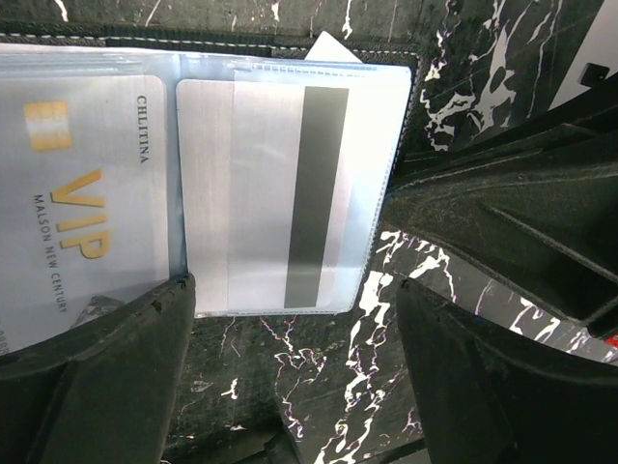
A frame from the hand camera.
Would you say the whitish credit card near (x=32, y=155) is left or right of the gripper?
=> left
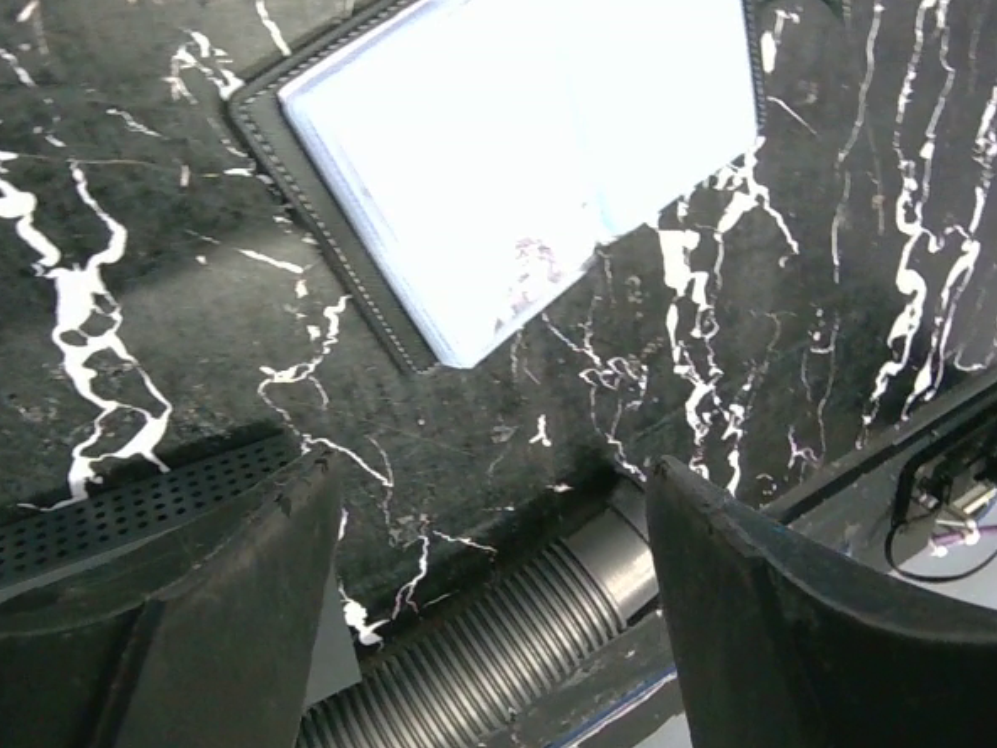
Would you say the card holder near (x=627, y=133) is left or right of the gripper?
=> right
